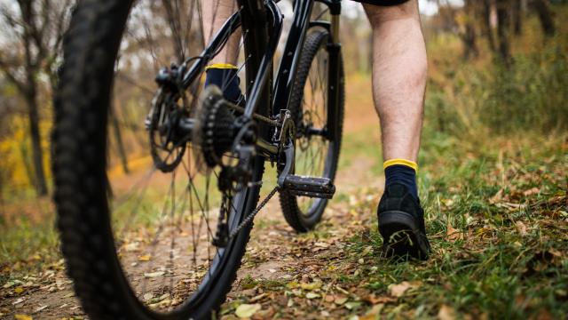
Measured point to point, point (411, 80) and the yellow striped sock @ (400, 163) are 0.22m apart.
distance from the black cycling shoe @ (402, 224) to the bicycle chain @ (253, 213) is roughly 0.35m
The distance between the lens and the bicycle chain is 1.35m.
